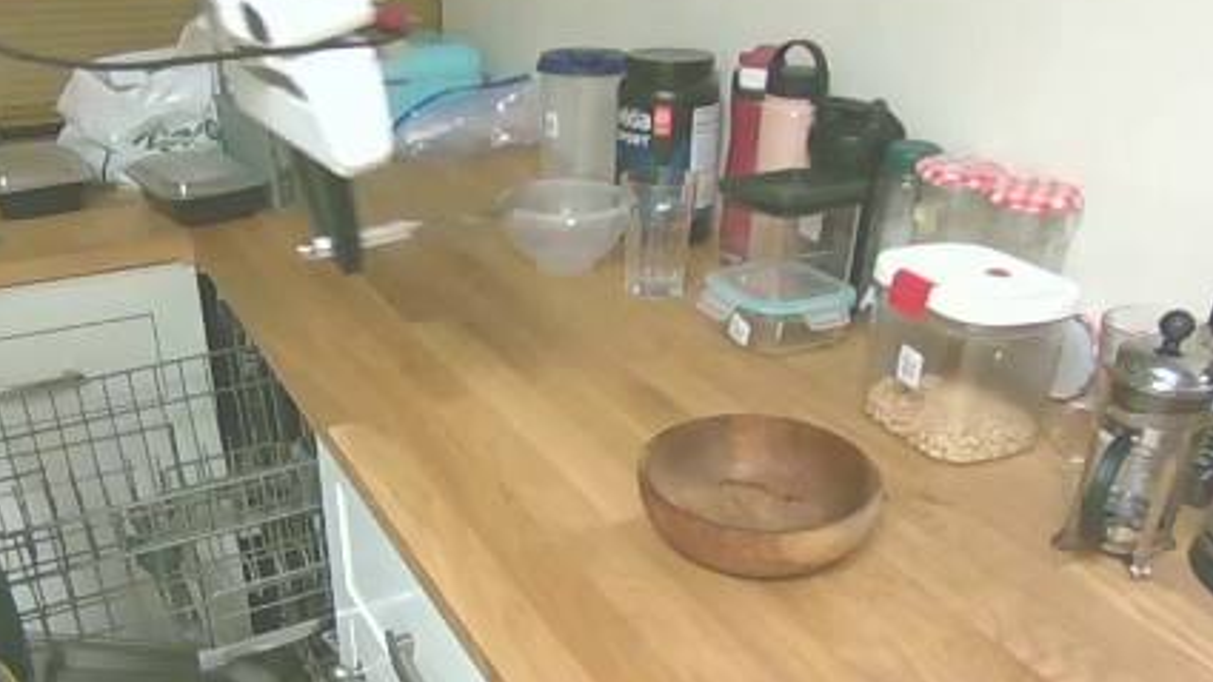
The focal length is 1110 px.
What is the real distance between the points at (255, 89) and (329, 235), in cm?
11.1
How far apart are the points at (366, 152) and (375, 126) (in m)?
0.017
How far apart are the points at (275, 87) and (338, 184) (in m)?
0.077
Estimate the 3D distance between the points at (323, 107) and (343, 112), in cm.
1.3
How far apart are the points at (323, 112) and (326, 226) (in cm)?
13.4
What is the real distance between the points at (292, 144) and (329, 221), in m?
0.058
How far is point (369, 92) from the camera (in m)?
0.682
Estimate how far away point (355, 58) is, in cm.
67.2
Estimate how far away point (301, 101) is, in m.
0.703
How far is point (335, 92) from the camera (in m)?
0.671
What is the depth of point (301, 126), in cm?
72.4
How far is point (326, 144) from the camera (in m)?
0.692
